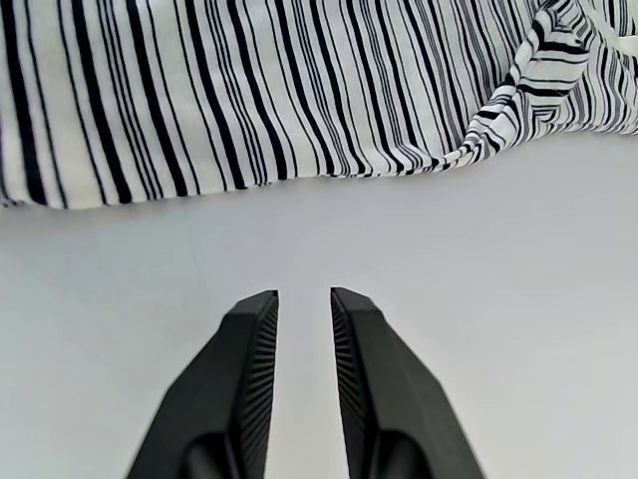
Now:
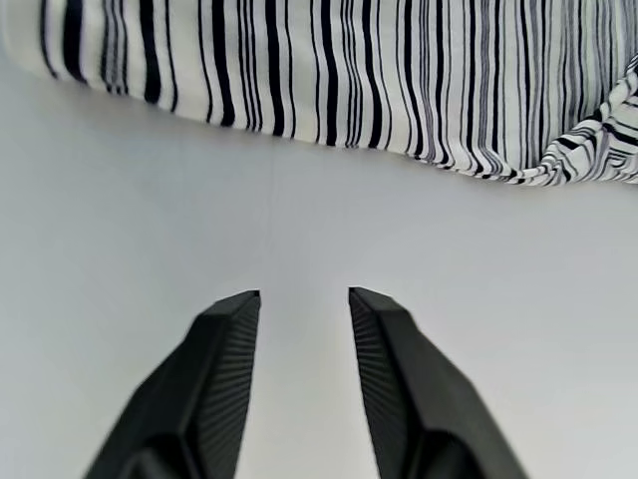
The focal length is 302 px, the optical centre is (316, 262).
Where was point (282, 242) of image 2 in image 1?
[229, 287]
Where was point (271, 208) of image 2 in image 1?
[209, 256]
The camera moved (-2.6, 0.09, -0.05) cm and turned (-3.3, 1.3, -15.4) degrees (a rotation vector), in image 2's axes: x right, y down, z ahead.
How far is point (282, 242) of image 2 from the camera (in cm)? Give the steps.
In image 1: (229, 287)
Lens distortion: small
With the camera's turn undone = (229, 287) rotated by (3.3, -1.3, 15.4) degrees = (220, 245)
Disparity in x = 220 - 282 = -62 px
Pixels from centre = 220 - 316 = -96 px
Depth = (focal length × move right - pixels from centre × move ahead) / disparity = (302 × (-2.6) - (-96) × (-0.05)) / (-62) = (-785.2 - 4.8) / (-62) = -790 / (-62) = 12.7 cm
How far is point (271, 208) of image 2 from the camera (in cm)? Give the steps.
In image 1: (209, 256)
Lens distortion: small
With the camera's turn undone = (209, 256) rotated by (3.3, -1.3, 15.4) degrees = (209, 209)
Disparity in x = 209 - 271 = -62 px
Pixels from centre = 209 - 316 = -107 px
Depth = (focal length × move right - pixels from centre × move ahead) / disparity = (302 × (-2.6) - (-107) × (-0.05)) / (-62) = (-785.2 - 5.35) / (-62) = -790.55 / (-62) = 12.8 cm
